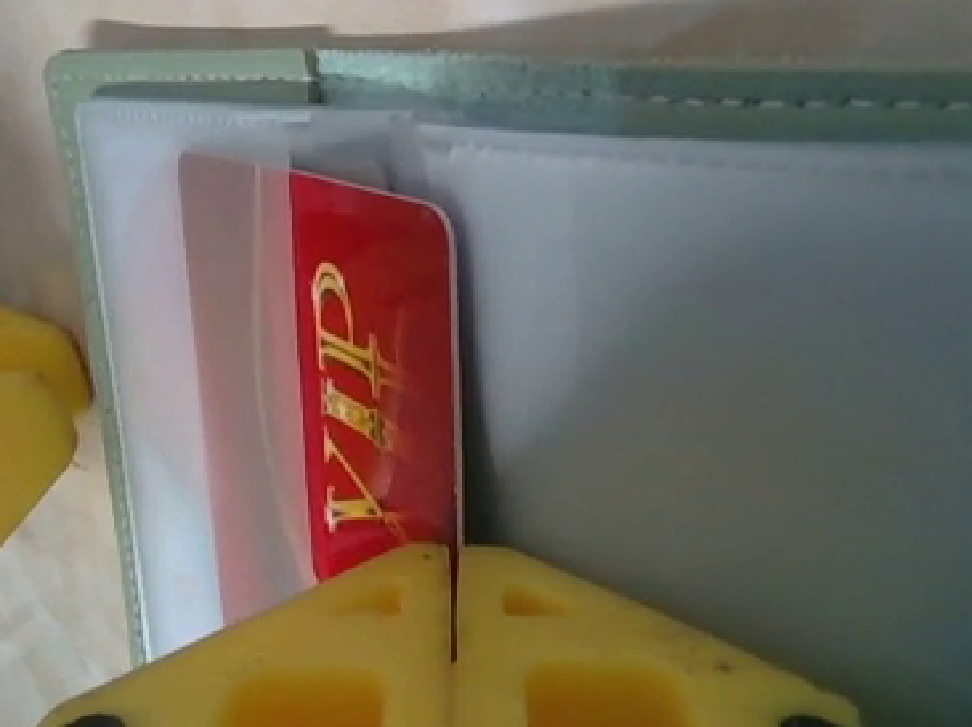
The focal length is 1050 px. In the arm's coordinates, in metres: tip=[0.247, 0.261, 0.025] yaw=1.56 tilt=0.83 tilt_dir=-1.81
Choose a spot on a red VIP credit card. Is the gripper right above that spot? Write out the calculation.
Red VIP credit card: at (386, 383)
Where the gripper would land: (527, 560)
Error right in the image ≈ -0.015 m
Error up in the image ≈ 0.014 m
Image right, in the arm's axes = (cos(yaw), sin(yaw)) = (cos(1.56), sin(1.56)) = (0.011, 1.000)
Image up, in the arm's axes = (-sin(yaw), cos(yaw)) = (-1.000, 0.011)
Move = error right · image right + error up · image up = -0.015 · (0.011, 1.000) + 0.014 · (-1.000, 0.011) = (-0.014, -0.015) m
Target = tip + move = (0.247, 0.261) + (-0.014, -0.015) = (0.233, 0.246) m
Length of the move = √((-0.014)² + (-0.015)²) = 0.021 m
Lined up (within 0.02 m)? 0.021 ≥ 0.02, so no
